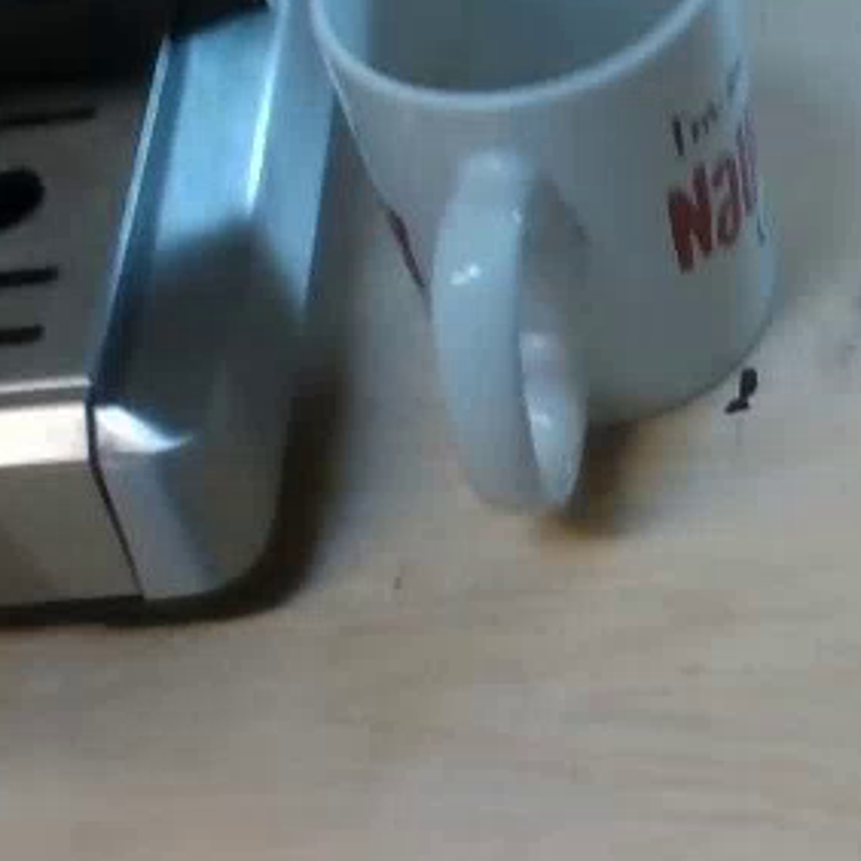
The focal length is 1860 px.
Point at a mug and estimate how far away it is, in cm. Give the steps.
Location: (599, 224)
Edges: (388, 215), (749, 91)
Apparent span = sqrt((749 - 388)^2 + (215 - 91)^2) = 382 px
Physical span ≈ 7.6 cm
Distance from the camera = focal length * physical span / apparent span = 1860 * 7.6 / 382 = 37.0 cm
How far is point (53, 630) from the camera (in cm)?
40.4
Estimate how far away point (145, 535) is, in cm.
37.2
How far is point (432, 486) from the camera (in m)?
0.41
